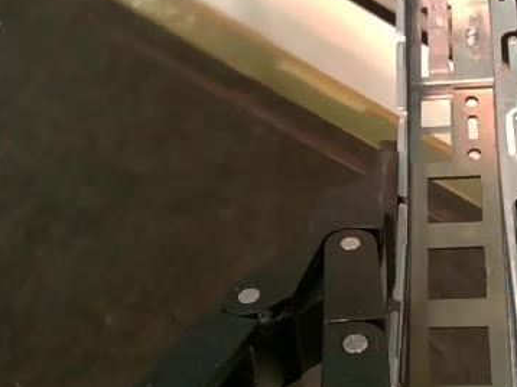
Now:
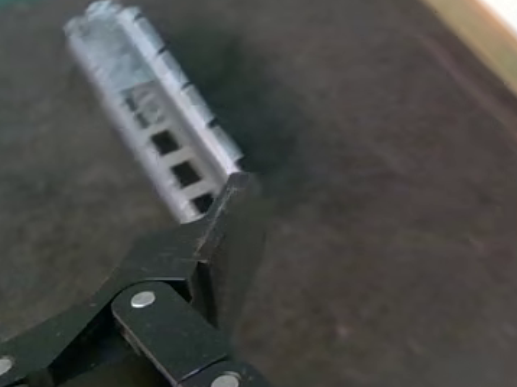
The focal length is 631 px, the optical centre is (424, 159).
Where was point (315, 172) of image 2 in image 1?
[59, 196]
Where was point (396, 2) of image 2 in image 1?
[114, 20]
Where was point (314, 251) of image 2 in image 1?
[69, 263]
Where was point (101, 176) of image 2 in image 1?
out of view
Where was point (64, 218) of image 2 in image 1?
out of view
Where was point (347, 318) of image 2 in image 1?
[111, 308]
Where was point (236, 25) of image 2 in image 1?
out of view
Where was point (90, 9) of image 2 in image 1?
out of view
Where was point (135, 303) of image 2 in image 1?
on the gripper
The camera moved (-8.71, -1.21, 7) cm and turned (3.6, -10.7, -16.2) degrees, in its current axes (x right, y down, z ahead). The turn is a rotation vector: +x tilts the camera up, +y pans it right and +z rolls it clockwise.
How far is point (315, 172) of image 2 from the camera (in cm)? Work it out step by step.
Match in image 1: (59, 196)
Lens distortion: small
Without the rotation = (59, 196) rotated by (-3.6, 10.7, 16.2) degrees = (199, 151)
Parallax in x = 199 - 315 = -116 px
Pixels from centre = 199 - 424 = -225 px
Depth = (focal length * move right - pixels from centre * move ahead) / parallax = (631 * (-8.71) - (-225) * 7) / (-116) = (-5496.01 - (-1575)) / (-116) = -3921.01 / (-116) = 33.8 cm
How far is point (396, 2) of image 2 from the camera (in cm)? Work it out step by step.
Match in image 1: (114, 20)
Lens distortion: small
Without the rotation = (114, 20) rotated by (-3.6, 10.7, 16.2) degrees = (292, 9)
Parallax in x = 292 - 396 = -104 px
Pixels from centre = 292 - 424 = -132 px
Depth = (focal length * move right - pixels from centre * move ahead) / parallax = (631 * (-8.71) - (-132) * 7) / (-104) = (-5496.01 - (-924)) / (-104) = -4572.01 / (-104) = 44.0 cm
